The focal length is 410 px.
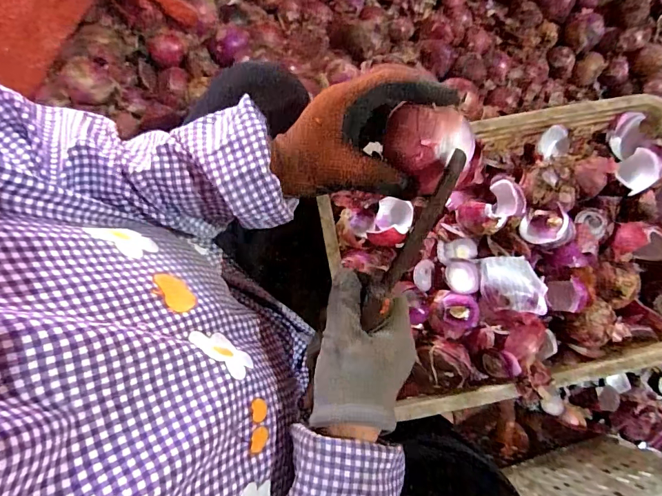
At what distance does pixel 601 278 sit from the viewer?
0.532m

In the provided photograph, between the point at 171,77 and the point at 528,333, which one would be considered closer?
the point at 528,333

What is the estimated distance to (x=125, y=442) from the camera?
21.2 cm

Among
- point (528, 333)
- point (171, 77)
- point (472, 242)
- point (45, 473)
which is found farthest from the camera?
point (171, 77)

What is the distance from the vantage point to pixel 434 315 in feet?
1.638

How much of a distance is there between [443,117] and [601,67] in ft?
2.693

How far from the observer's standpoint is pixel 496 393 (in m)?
0.478

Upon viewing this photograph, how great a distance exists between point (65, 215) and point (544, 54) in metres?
0.980

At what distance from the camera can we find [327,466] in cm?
25.4

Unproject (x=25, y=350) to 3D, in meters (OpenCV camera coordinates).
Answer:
(-0.138, 0.047, 0.191)

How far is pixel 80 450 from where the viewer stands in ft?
0.654

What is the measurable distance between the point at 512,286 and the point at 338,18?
664 mm

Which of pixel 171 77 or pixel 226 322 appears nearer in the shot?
pixel 226 322

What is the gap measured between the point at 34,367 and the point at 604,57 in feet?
3.642

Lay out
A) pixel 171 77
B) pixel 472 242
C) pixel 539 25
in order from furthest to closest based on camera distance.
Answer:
pixel 539 25
pixel 171 77
pixel 472 242

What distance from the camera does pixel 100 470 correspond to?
19.8cm

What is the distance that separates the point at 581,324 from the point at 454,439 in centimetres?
24.3

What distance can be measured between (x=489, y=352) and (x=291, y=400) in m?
0.276

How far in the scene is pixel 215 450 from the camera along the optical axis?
24.1 centimetres

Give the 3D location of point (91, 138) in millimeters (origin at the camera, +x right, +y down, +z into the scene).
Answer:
(-185, -85, 325)

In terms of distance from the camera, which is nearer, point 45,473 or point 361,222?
point 45,473

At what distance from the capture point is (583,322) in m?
0.507

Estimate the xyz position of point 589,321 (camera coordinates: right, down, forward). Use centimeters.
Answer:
(33.2, 9.4, 50.5)
